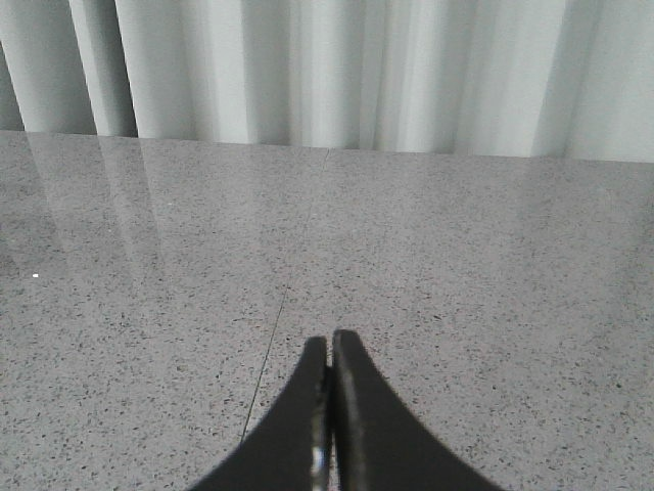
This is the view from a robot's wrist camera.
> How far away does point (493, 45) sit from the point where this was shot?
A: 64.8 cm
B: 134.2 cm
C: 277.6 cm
A
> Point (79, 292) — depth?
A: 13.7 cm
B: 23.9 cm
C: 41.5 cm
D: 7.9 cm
C
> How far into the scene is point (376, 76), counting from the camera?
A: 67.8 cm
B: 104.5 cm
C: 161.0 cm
A
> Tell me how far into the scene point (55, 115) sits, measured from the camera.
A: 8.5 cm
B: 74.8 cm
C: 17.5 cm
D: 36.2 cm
B
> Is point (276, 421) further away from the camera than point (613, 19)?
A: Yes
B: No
B
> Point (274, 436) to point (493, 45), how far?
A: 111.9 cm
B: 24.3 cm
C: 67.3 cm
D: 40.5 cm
C
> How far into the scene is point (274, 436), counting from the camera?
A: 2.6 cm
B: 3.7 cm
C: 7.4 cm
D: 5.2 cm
C
